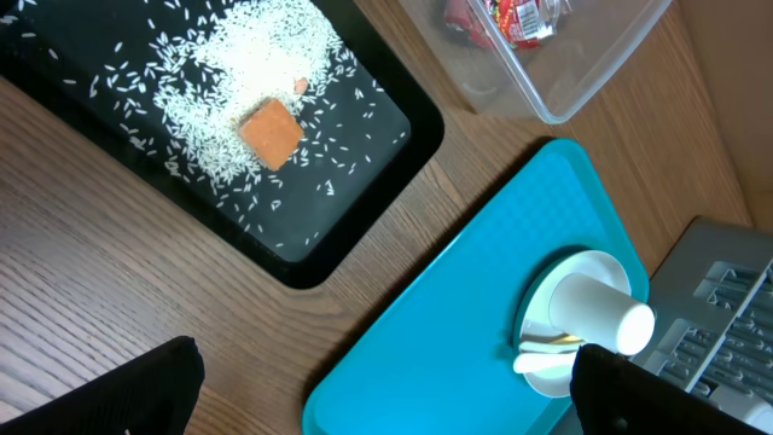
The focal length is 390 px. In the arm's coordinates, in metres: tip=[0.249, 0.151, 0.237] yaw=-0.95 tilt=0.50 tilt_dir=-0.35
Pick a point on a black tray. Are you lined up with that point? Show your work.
Black tray: pixel (323, 222)
Where the gripper would land: (260, 209)
Error right in the image ≈ 0.051 m
Error up in the image ≈ -0.014 m
Image right, in the arm's axes = (cos(yaw), sin(yaw)) = (cos(-0.95), sin(-0.95)) = (0.582, -0.813)
Image up, in the arm's axes = (-sin(yaw), cos(yaw)) = (0.813, 0.582)
Move = error right · image right + error up · image up = 0.051 · (0.582, -0.813) + (-0.014) · (0.813, 0.582) = (0.018, -0.050) m
New position = tip + move = (0.249, 0.151) + (0.018, -0.050) = (0.267, 0.101) m
Length of the move = √(0.018² + (-0.050)²) = 0.053 m
Lined up (within 0.02 m)? 0.053 ≥ 0.02, so no
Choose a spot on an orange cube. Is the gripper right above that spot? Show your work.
Orange cube: pixel (272, 132)
Where the gripper would land: (260, 209)
Error right in the image ≈ 0.009 m
Error up in the image ≈ 0.060 m
Image right, in the arm's axes = (cos(yaw), sin(yaw)) = (cos(-0.95), sin(-0.95)) = (0.582, -0.813)
Image up, in the arm's axes = (-sin(yaw), cos(yaw)) = (0.813, 0.582)
Move = error right · image right + error up · image up = 0.009 · (0.582, -0.813) + 0.060 · (0.813, 0.582) = (0.054, 0.028) m
New position = tip + move = (0.249, 0.151) + (0.054, 0.028) = (0.303, 0.179) m
Length of the move = √(0.054² + 0.028²) = 0.061 m
Lined up (within 0.02 m)? 0.061 ≥ 0.02, so no
